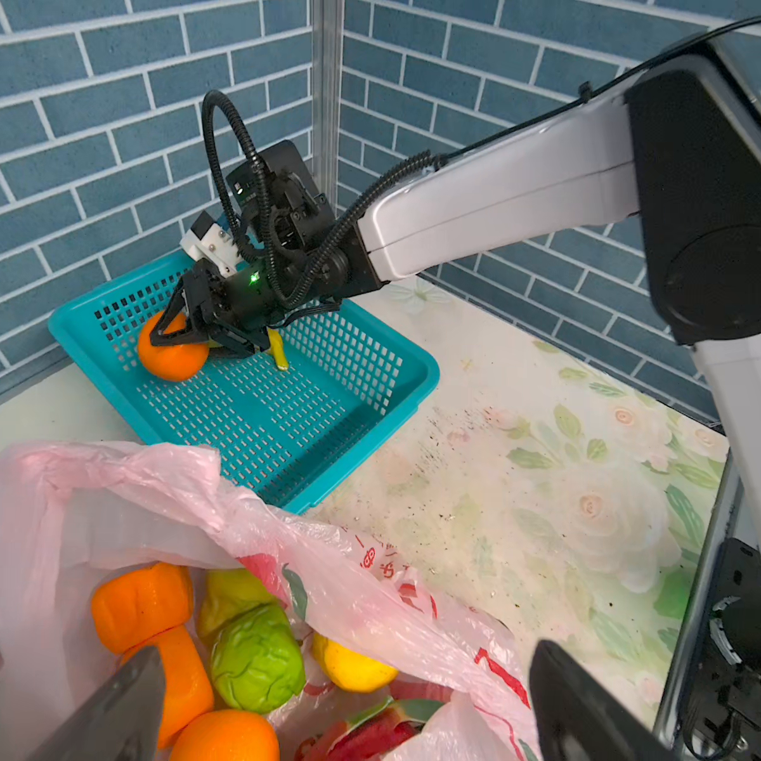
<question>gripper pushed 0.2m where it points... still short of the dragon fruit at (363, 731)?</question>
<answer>no</answer>
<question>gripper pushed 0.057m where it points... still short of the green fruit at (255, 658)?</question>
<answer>yes</answer>
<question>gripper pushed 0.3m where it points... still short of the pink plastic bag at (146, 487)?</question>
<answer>no</answer>
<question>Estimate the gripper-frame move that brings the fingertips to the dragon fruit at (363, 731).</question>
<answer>Measured from the fingertips in gripper coordinates, the dragon fruit at (363, 731) lies 16mm to the right, 213mm down and 104mm forward.</answer>
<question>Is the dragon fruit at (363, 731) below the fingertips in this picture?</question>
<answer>Yes.</answer>
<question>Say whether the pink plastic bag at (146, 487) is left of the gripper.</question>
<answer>yes</answer>
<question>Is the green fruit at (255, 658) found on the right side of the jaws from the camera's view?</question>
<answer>no</answer>
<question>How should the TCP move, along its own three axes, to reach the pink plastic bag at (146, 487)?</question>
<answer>Move the gripper 98mm to the left, 40mm down and 119mm forward.</answer>
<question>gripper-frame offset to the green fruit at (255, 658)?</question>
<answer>The hand-frame displacement from the fingertips to the green fruit at (255, 658) is 60mm to the left, 196mm down and 142mm forward.</answer>
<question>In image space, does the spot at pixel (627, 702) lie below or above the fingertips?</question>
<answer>The spot at pixel (627, 702) appears below the fingertips in the camera image.</answer>
